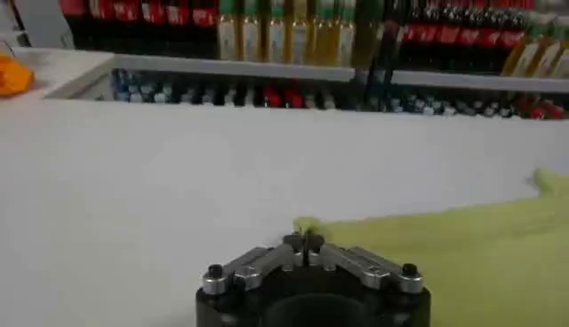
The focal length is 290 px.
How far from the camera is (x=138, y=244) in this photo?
0.220 m

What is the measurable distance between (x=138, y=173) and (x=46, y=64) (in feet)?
1.484

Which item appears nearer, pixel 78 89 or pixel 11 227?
pixel 11 227

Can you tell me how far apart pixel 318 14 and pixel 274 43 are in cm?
15.7

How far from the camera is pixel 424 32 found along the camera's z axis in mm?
906

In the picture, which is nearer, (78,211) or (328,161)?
(78,211)

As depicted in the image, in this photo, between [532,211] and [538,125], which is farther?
[538,125]

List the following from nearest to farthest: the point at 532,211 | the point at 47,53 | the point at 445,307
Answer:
1. the point at 445,307
2. the point at 532,211
3. the point at 47,53

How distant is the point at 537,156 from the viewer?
0.400 m

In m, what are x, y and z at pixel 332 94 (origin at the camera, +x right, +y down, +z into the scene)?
(0.174, -0.271, 1.096)

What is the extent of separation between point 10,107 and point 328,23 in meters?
0.783

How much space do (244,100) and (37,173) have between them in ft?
2.587

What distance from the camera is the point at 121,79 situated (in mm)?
1059

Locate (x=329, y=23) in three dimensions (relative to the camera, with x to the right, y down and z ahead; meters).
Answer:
(0.133, -0.434, 0.882)

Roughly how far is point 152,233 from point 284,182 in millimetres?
131

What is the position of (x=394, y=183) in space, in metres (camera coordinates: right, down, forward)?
(0.118, 0.018, 0.318)

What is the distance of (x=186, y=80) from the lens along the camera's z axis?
1.063 meters

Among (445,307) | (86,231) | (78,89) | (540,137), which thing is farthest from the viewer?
(78,89)

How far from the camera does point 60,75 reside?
51.2cm

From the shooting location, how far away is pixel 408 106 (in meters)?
1.111

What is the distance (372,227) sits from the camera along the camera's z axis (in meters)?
0.259

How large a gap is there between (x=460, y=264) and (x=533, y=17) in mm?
1093

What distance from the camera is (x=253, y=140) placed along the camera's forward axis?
368 mm
